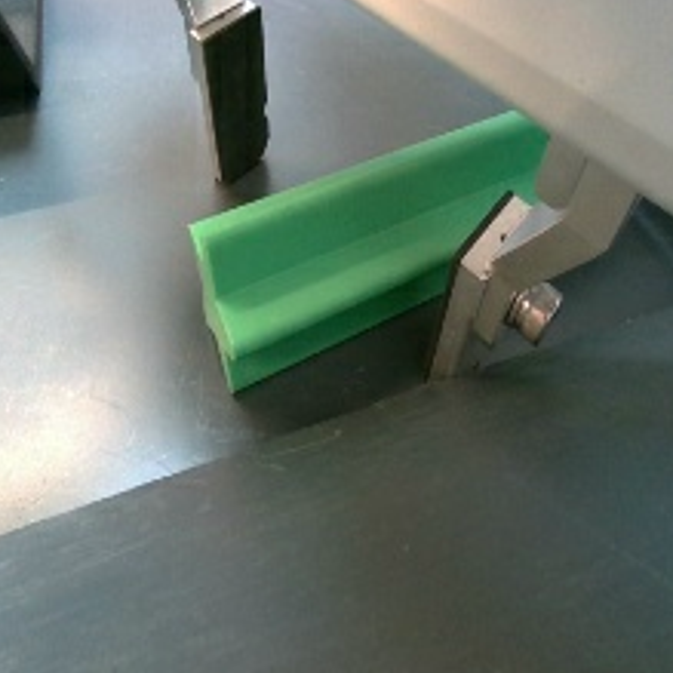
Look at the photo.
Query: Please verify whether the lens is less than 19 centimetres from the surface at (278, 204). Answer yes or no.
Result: Yes
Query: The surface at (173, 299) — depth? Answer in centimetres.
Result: 14.0 centimetres
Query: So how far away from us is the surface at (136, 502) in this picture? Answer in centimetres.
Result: 9.4 centimetres
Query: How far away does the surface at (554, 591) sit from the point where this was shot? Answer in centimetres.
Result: 5.4 centimetres
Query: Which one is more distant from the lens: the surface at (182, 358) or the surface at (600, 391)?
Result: The surface at (182, 358)
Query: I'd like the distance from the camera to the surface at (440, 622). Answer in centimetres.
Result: 5.3 centimetres
